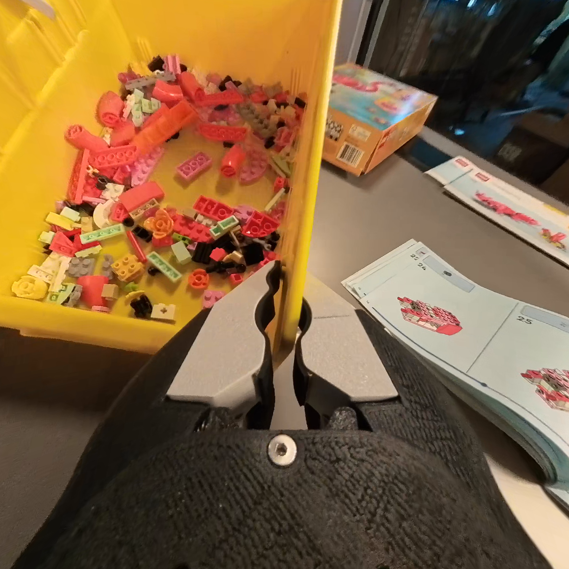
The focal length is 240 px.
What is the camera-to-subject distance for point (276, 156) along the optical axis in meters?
0.227

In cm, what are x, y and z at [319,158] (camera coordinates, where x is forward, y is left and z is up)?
(11.5, -1.7, 6.1)

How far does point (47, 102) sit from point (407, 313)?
0.332 metres

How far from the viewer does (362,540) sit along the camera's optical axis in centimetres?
3.9

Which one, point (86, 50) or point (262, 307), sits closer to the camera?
point (262, 307)

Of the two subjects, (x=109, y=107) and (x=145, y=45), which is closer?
(x=109, y=107)

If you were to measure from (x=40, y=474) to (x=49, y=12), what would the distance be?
11.03 inches

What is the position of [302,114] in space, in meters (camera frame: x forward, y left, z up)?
(0.246, -0.018, 0.176)

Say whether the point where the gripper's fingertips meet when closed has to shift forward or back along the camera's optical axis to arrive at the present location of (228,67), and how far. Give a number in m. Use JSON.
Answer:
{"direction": "forward", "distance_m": 0.091}

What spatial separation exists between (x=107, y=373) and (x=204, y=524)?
0.159 metres

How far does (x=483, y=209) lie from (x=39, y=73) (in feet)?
1.598

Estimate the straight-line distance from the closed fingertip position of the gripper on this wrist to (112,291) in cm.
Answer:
12.9

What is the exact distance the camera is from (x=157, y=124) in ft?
0.715

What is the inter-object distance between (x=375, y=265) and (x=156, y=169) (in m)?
0.232

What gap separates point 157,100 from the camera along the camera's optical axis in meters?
0.233

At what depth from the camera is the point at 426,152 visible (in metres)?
0.435

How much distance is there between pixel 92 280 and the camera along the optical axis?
175 millimetres

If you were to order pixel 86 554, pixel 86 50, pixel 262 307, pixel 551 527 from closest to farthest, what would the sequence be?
pixel 86 554 < pixel 262 307 < pixel 551 527 < pixel 86 50

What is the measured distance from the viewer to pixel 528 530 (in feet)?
0.462

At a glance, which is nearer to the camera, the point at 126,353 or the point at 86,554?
the point at 86,554

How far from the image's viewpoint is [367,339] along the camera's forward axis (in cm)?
8.2

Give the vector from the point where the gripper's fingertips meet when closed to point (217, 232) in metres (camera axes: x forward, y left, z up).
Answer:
(0.044, 0.055, 0.030)

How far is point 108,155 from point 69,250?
0.292 ft

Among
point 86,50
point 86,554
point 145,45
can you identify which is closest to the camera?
point 86,554

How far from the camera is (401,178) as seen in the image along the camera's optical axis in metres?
0.368

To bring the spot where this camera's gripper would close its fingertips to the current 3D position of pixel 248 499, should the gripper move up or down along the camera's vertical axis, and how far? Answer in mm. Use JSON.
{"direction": "down", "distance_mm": 53}

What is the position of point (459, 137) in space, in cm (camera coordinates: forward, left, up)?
(253.3, -185.7, 156.4)
